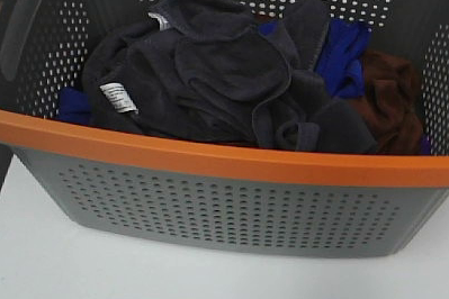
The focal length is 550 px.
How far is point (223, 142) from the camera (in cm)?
48.7
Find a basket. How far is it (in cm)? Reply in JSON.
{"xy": [241, 163], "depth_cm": 33.9}
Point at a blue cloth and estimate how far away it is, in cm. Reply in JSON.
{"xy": [343, 50], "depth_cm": 53.1}
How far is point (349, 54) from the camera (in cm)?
53.7
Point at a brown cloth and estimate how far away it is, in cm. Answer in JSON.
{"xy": [393, 93], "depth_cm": 50.8}
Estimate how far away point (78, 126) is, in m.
0.339
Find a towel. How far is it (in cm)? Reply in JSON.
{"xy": [206, 78], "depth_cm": 47.5}
